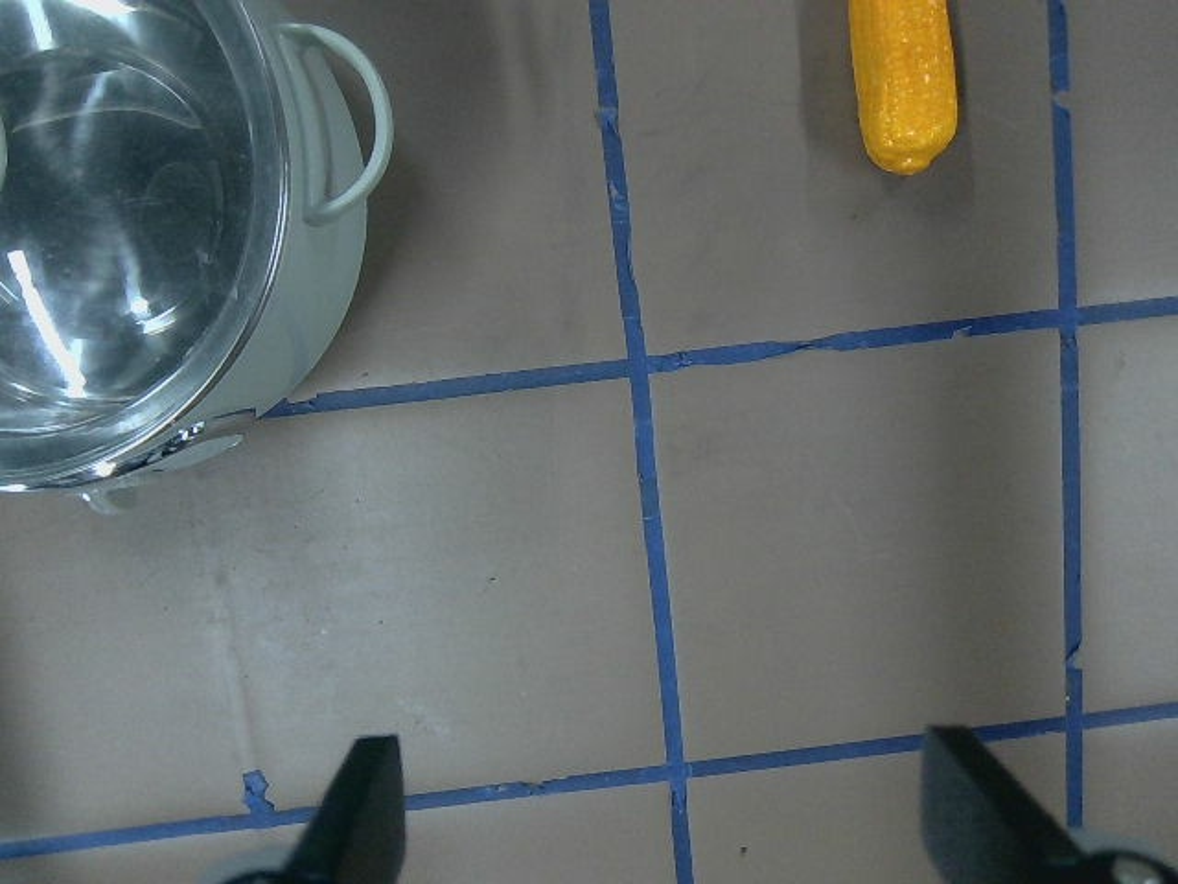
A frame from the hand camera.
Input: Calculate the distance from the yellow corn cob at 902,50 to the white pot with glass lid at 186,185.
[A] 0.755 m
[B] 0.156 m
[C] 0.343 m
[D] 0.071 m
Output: [C] 0.343 m
